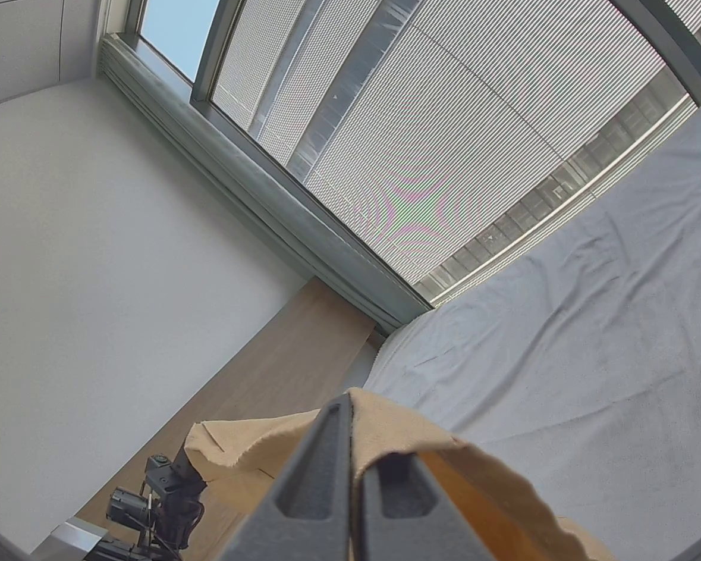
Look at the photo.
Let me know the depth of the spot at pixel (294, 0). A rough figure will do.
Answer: Approx. 37 inches.
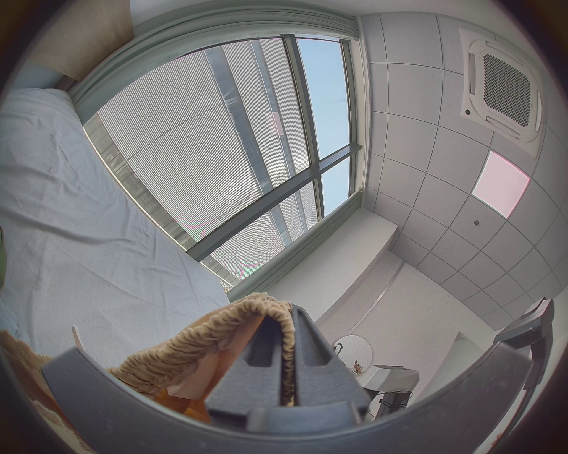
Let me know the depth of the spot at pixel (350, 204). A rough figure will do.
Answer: Approx. 96 inches.
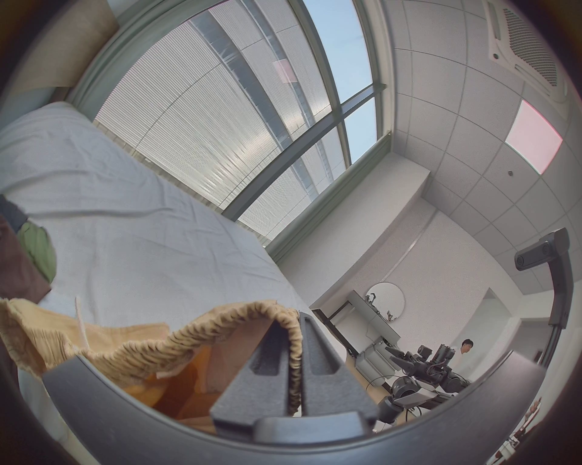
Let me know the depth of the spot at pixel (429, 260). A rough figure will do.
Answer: Approx. 84 inches.
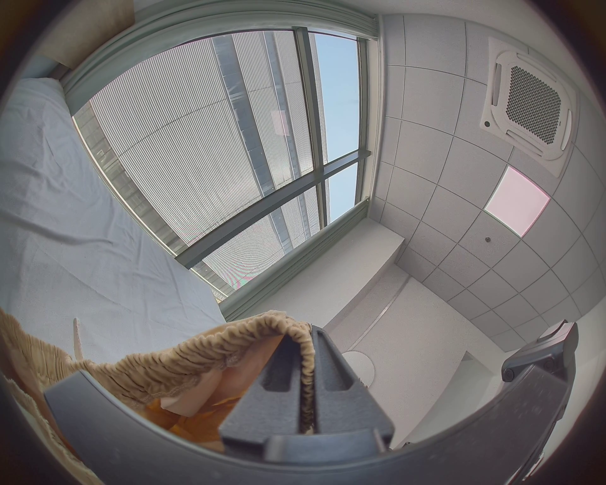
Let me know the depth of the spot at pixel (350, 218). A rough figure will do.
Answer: Approx. 99 inches.
